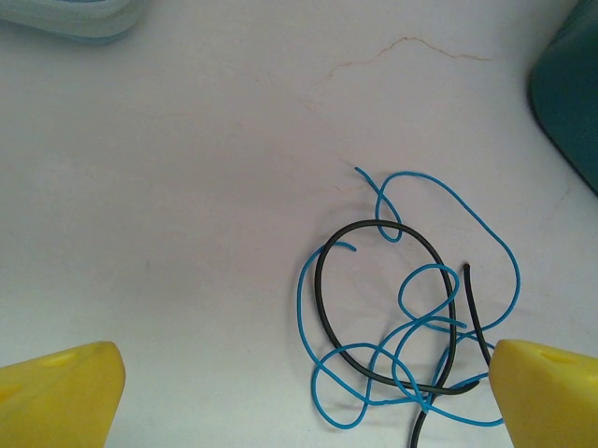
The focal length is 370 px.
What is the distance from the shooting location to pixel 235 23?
0.613 feet

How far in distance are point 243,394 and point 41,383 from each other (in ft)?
0.343

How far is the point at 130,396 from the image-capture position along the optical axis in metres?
0.146

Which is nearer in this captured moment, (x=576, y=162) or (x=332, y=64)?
(x=332, y=64)

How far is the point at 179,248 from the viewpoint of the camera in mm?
161

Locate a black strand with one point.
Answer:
[322, 280]

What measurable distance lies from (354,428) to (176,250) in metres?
0.120

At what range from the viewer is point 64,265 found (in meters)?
0.145

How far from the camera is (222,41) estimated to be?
0.183 m

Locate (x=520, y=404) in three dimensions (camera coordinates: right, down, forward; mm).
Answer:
(49, 40, 81)

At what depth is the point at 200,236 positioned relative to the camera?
16.5 centimetres

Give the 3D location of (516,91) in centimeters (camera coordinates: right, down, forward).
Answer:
(15.1, -9.2, 25.3)

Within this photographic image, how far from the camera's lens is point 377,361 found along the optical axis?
0.611 ft

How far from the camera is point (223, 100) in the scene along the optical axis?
0.586 feet

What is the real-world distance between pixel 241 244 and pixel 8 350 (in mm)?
96

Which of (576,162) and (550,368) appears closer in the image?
(550,368)

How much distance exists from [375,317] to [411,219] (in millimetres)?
59
